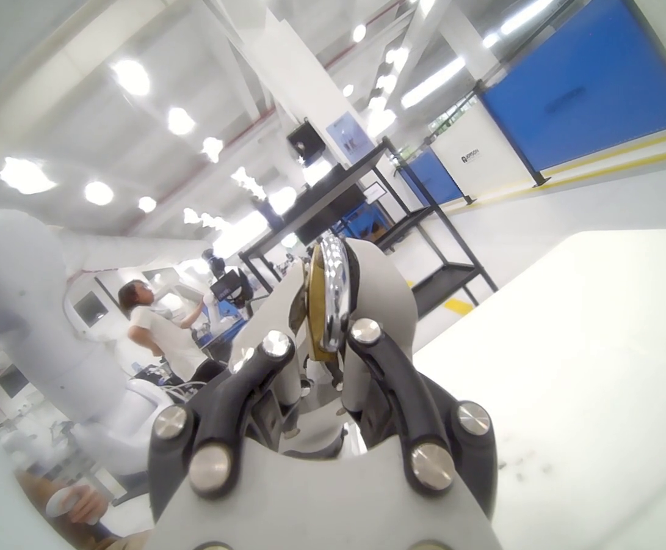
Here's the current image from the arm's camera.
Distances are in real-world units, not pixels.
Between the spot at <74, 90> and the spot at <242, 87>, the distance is 1.93 m.
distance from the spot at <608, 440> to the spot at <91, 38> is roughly 3.34 m
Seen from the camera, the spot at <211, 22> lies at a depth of 2.68 m.
